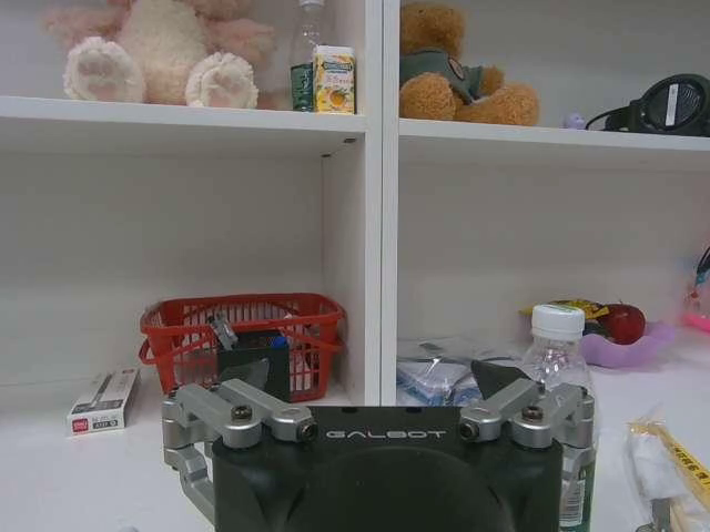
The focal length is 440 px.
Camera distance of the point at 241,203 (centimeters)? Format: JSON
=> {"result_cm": 66.4}
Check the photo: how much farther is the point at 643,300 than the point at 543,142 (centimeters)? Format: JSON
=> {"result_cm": 37.0}
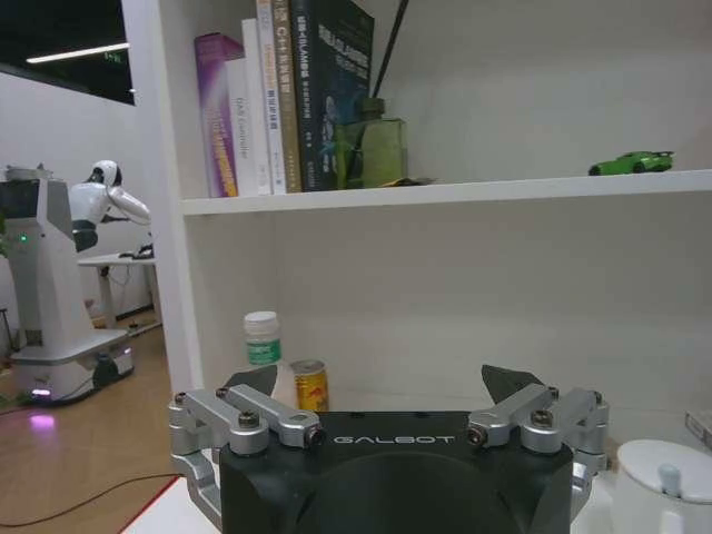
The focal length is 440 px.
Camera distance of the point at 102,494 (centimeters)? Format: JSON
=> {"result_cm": 168.3}
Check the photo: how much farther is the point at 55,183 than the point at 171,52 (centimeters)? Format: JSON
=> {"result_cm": 189.3}
